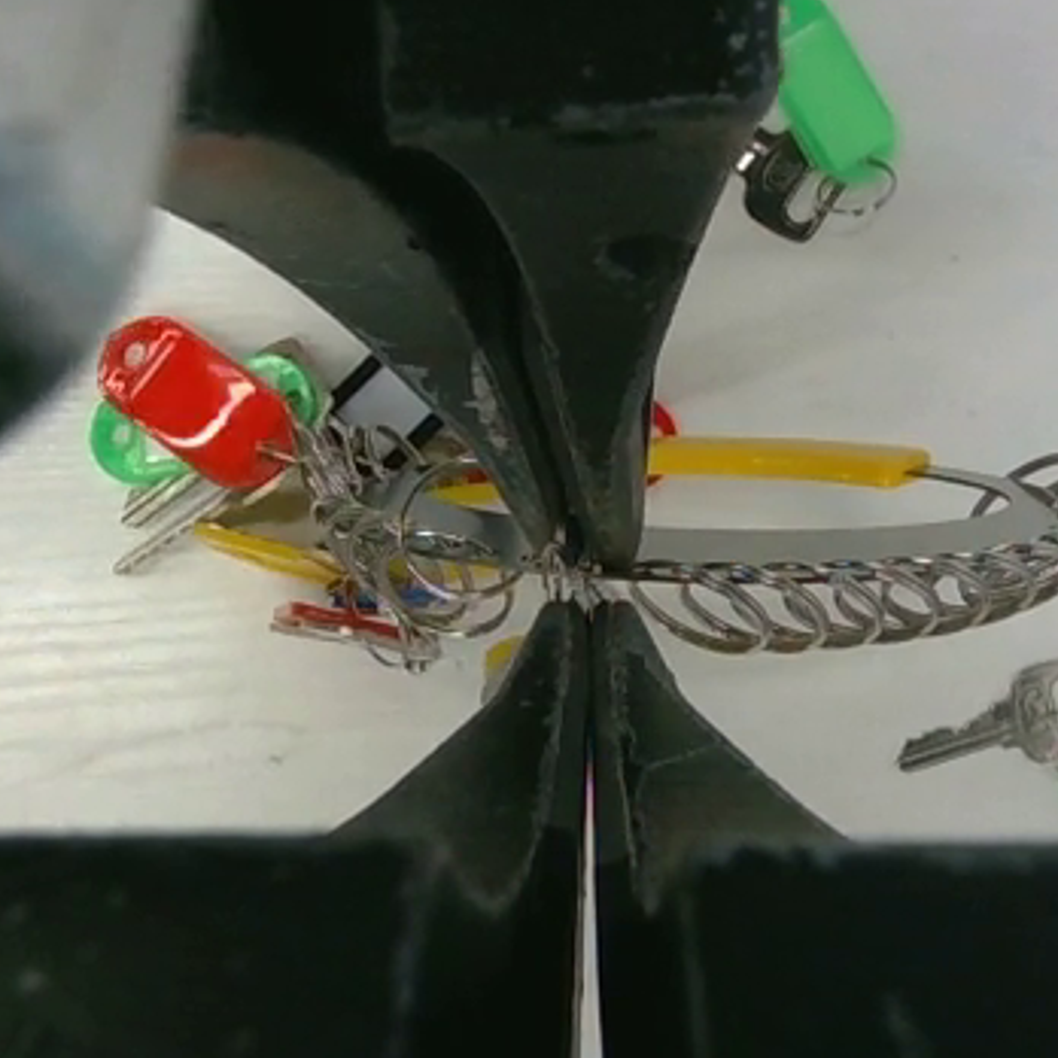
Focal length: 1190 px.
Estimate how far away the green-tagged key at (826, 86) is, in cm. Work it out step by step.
Actual size: about 2.2 cm
Endpoints: (783, 111), (865, 65)
Apparent size = sqrt((865 - 783)^2 + (111 - 65)^2) = 94 px
Depth = focal length * actual size / apparent size = 1190 * 2.2 / 94 = 27.9 cm
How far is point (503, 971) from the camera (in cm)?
4.6
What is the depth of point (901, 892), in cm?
3.3
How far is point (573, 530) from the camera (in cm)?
15.3
